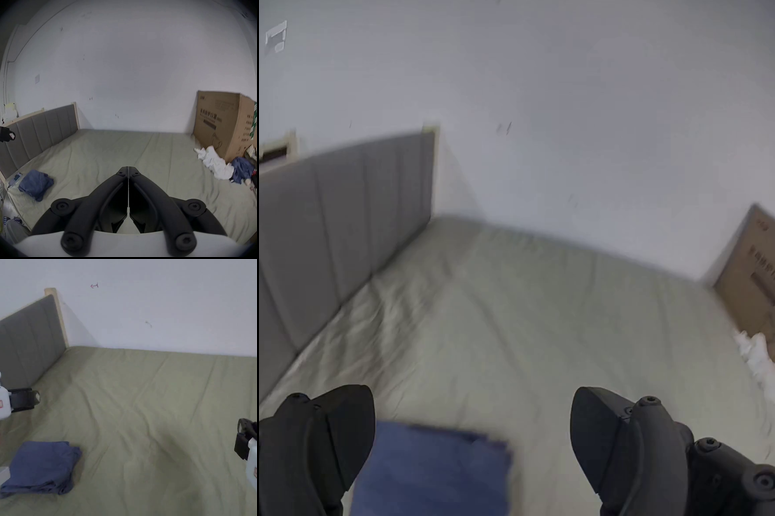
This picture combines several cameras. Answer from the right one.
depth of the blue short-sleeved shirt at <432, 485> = 24.3 centimetres.
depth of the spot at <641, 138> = 86.4 centimetres.
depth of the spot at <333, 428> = 5.3 centimetres.
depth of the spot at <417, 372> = 41.2 centimetres.
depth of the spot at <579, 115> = 85.5 centimetres.
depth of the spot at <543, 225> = 108.8 centimetres.
